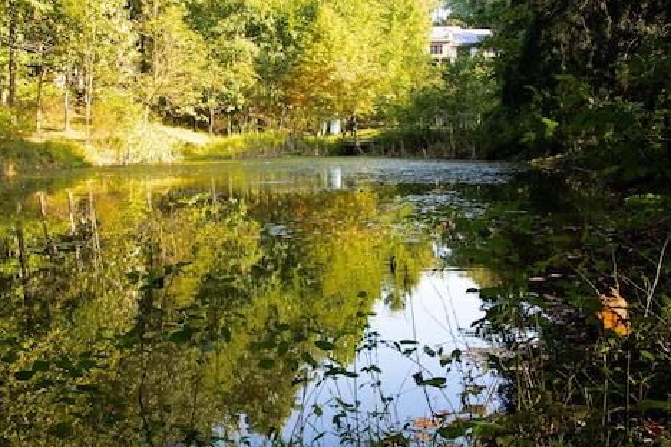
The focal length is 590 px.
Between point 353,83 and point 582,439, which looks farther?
point 353,83

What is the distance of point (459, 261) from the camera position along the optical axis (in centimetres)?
693

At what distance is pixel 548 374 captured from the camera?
8.57ft

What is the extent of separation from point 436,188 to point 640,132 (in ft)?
34.0

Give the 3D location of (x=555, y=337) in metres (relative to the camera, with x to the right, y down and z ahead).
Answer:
(1.30, 0.68, 3.64)

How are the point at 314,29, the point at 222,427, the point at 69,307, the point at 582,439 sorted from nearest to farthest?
the point at 582,439
the point at 222,427
the point at 69,307
the point at 314,29

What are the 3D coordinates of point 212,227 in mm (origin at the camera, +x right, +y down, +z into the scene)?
(-1940, 57, 9194)

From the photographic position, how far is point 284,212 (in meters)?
11.0

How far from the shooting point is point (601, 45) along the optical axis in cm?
541

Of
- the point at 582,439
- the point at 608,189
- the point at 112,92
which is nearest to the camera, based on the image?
the point at 582,439

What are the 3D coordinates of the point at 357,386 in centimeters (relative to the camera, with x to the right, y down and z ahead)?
(13, 101, 370)

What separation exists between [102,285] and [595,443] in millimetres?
4757

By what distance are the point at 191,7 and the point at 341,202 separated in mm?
26765

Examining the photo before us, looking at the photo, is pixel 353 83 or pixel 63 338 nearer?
pixel 63 338

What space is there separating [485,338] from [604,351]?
2060mm

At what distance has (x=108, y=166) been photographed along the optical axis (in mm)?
24295

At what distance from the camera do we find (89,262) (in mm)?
6737

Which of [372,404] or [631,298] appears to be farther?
[631,298]

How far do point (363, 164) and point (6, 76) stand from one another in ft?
52.2

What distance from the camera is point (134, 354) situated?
13.0ft

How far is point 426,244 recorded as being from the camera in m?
7.75

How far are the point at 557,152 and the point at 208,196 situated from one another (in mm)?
12929

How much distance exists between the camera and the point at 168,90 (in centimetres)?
3022
